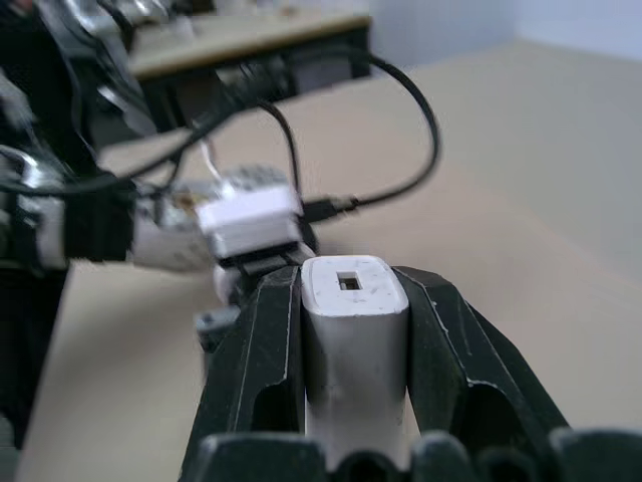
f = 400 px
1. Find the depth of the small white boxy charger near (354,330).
7.6 centimetres
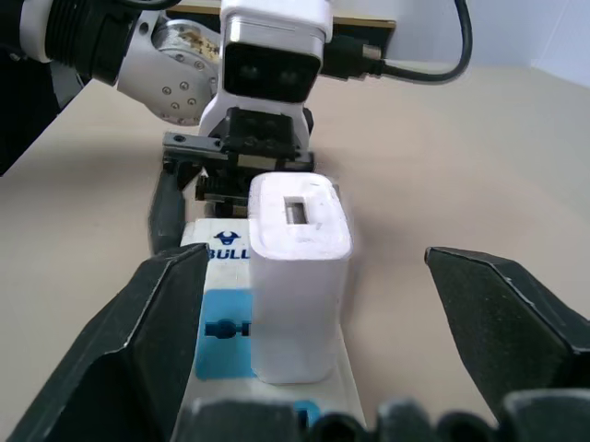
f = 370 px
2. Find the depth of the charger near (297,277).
9.4 centimetres
